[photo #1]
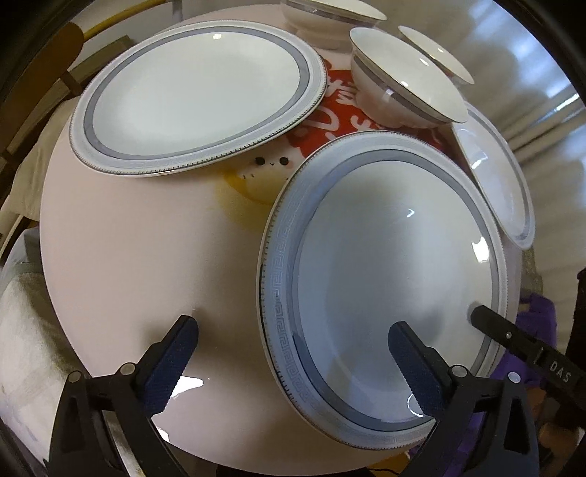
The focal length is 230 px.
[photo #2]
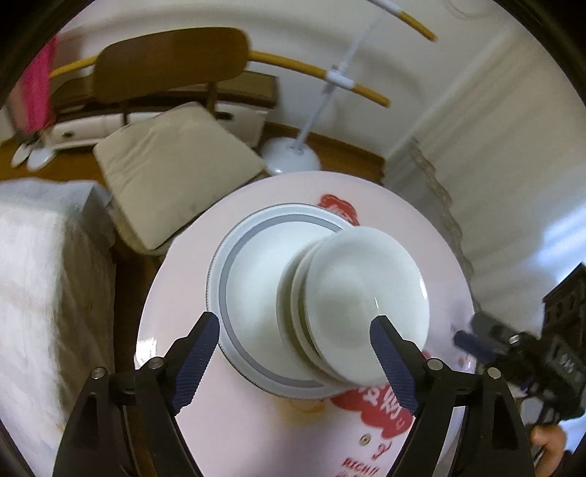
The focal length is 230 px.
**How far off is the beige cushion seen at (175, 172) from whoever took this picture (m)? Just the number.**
0.533

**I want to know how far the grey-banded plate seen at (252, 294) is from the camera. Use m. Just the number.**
0.258

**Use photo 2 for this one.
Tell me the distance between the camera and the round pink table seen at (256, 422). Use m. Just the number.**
0.221

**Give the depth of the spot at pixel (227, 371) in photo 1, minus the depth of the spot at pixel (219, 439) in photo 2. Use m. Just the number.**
-0.095

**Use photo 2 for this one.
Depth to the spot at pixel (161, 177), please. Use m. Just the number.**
0.516

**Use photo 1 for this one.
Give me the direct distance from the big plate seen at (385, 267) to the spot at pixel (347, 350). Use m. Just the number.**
0.048

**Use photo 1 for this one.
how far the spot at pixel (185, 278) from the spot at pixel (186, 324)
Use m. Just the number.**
0.027

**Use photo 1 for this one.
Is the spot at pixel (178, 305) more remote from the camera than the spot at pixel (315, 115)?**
Nope

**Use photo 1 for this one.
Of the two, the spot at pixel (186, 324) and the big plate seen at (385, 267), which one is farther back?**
big plate seen at (385, 267)

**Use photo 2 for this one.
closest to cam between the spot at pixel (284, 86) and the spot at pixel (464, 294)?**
spot at pixel (464, 294)

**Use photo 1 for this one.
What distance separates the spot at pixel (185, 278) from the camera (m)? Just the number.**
0.107

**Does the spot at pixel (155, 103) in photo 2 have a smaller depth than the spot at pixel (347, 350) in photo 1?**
Nope

